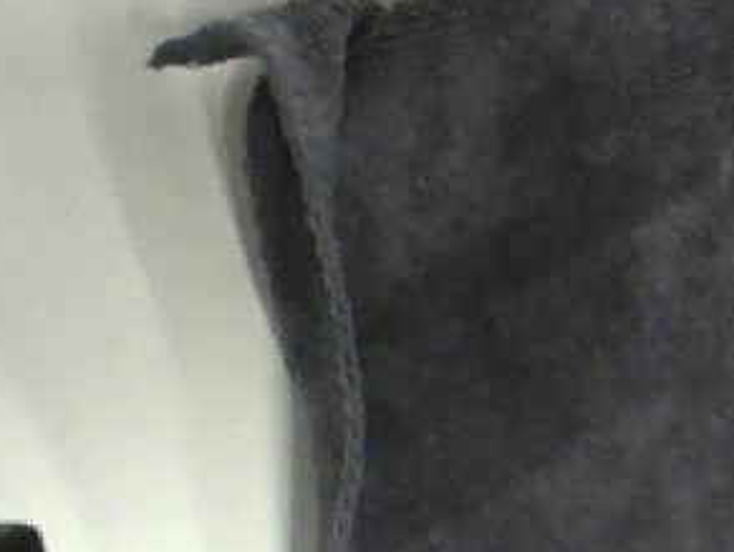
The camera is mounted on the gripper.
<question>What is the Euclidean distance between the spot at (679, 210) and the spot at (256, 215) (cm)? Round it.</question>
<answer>around 7 cm</answer>
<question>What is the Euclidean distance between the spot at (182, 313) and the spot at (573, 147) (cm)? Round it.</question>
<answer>around 7 cm</answer>
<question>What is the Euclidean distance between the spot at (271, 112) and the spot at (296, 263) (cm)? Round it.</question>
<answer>around 2 cm</answer>
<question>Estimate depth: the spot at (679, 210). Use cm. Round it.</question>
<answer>around 21 cm</answer>
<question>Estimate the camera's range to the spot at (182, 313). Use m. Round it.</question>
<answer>around 0.18 m</answer>
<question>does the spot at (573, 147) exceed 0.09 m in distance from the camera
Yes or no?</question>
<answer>yes</answer>
